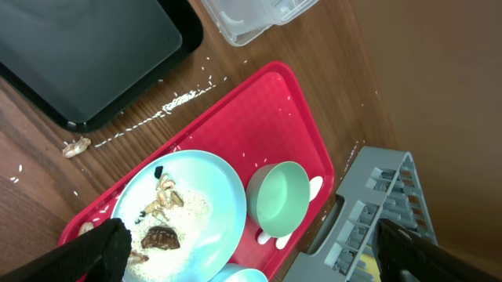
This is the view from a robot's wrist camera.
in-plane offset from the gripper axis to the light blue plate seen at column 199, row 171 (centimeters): left by 7, down by 11
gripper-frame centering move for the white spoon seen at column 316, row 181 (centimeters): right by 13, down by 22
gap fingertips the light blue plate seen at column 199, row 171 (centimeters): 25
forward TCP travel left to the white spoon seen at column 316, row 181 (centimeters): 34
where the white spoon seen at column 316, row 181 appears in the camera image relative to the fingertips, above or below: above
